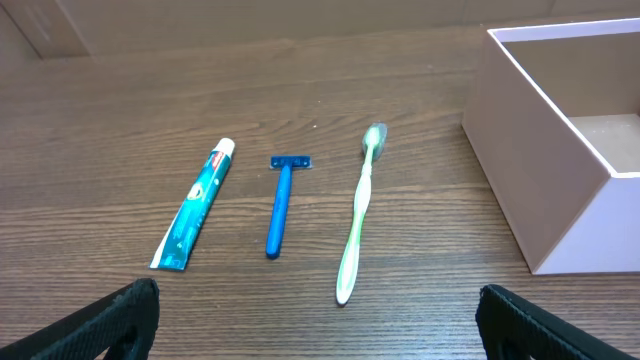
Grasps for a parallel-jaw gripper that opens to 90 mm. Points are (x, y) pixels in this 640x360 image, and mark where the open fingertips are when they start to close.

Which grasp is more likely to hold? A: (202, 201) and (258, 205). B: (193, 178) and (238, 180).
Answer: B

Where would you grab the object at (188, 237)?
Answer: [[178, 197], [232, 201]]

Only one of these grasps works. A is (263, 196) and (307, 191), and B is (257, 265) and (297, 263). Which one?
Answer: A

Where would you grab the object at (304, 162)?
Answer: [[264, 203], [303, 200]]

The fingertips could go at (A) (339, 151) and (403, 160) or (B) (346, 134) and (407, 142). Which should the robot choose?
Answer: A

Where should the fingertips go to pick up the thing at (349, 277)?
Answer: [[339, 175], [394, 181]]

